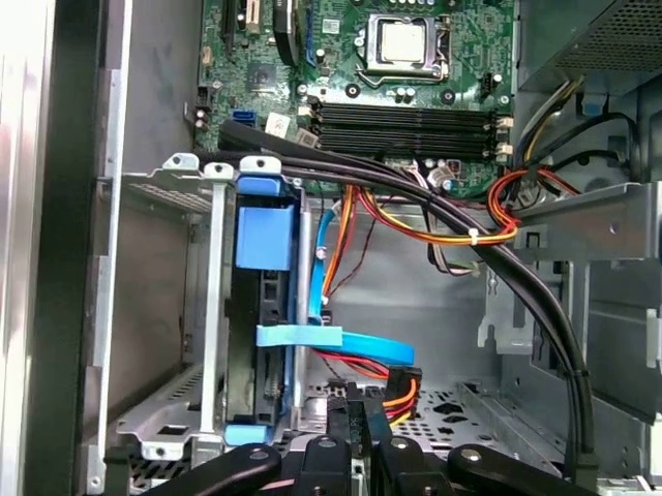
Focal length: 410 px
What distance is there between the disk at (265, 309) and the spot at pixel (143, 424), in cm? ~7.6 centimeters
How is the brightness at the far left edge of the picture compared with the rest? The far left edge is very bright and looks washed out.
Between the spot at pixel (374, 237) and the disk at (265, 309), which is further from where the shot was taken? The spot at pixel (374, 237)
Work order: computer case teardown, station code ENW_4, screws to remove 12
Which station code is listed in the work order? ENW_4
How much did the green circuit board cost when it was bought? The photo can't show what the board cost, so I can't tell.
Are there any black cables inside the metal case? Yes, thick black cables run through the case.
